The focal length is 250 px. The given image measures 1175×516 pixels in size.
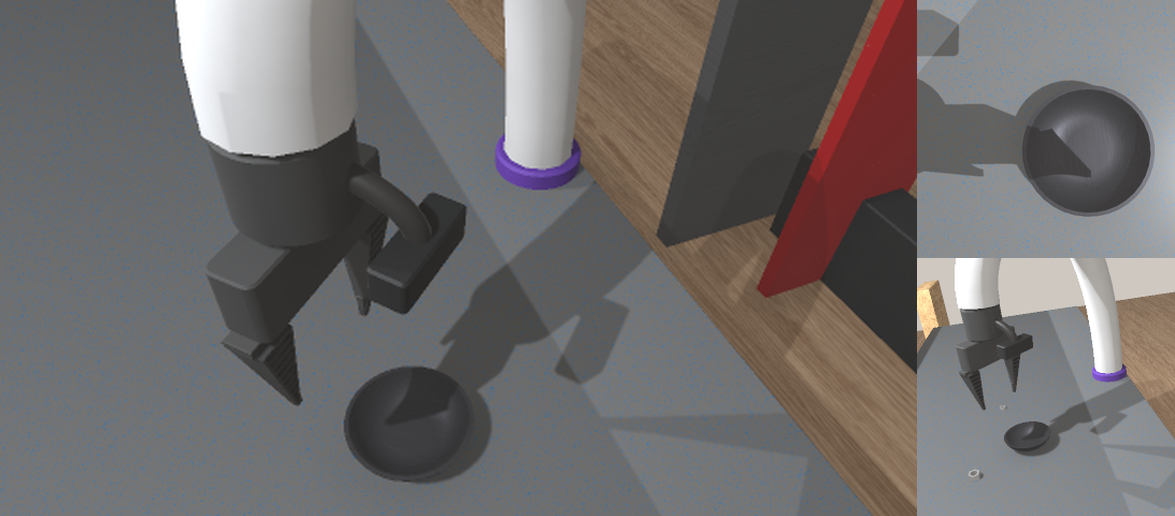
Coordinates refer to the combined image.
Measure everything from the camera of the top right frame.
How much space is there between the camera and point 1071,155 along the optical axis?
0.202 m

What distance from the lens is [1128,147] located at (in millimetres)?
189

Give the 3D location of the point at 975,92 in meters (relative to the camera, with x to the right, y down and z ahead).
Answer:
(-0.054, -0.028, 0.222)

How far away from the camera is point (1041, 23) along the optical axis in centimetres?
20.7

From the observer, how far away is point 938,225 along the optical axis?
0.234 m

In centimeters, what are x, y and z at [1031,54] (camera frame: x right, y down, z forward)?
(-1.0, -5.8, 21.0)

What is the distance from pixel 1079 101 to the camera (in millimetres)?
190

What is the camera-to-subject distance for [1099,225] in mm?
203

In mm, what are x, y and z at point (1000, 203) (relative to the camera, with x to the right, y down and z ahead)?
(-35, 61, 221)

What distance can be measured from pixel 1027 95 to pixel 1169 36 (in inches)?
4.79

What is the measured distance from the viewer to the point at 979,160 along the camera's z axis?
8.79 inches

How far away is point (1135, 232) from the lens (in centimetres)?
19.7

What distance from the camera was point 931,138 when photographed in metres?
0.231
